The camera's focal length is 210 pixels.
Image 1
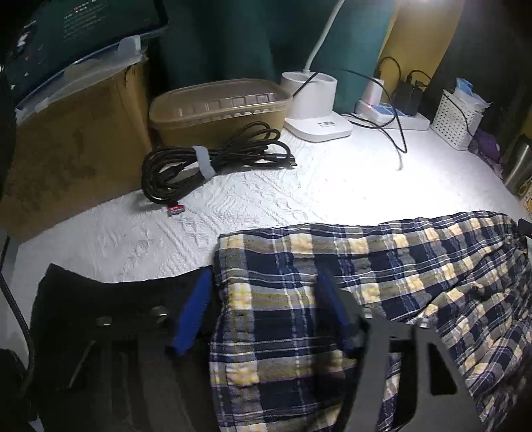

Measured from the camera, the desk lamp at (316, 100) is 241 millimetres away.
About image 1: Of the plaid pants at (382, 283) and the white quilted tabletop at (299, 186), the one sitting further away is the white quilted tabletop.
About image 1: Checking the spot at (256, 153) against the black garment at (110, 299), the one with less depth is the black garment at (110, 299).
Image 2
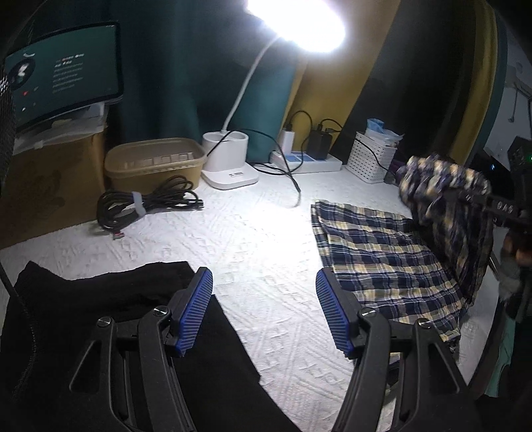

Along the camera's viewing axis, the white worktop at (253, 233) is 265 millimetres out.
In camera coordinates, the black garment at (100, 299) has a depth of 130 millimetres.
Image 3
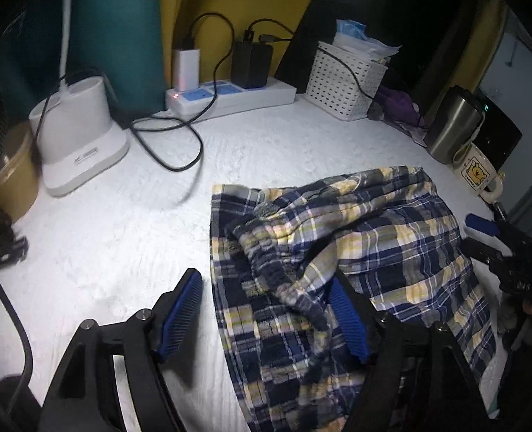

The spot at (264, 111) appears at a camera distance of 267 millimetres.
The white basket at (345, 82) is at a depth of 259 millimetres.
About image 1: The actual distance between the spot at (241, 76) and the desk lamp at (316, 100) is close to 111 millimetres.
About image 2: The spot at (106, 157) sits 228 millimetres from the camera.
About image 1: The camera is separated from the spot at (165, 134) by 172 millimetres.
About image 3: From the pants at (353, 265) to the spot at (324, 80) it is 299 millimetres.
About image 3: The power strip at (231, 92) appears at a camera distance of 233 millimetres.
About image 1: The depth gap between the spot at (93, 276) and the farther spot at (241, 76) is 114 millimetres.
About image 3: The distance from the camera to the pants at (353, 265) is 121 millimetres.
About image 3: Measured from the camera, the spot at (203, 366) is 90 millimetres away.
